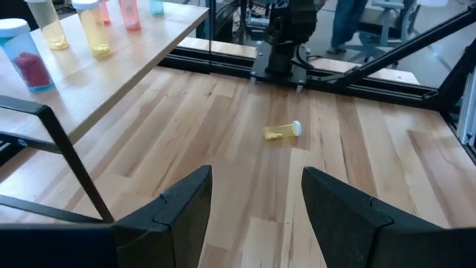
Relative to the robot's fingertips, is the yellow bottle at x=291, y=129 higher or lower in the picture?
higher
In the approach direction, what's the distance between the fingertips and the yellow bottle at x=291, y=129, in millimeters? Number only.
300
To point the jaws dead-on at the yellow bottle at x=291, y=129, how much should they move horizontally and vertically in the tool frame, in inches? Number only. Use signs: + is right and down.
(3.1, 3.0)
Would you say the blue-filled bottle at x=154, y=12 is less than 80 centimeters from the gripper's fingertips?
yes
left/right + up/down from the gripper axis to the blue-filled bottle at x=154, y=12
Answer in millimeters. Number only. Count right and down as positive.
(-160, -115)
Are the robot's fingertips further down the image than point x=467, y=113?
yes
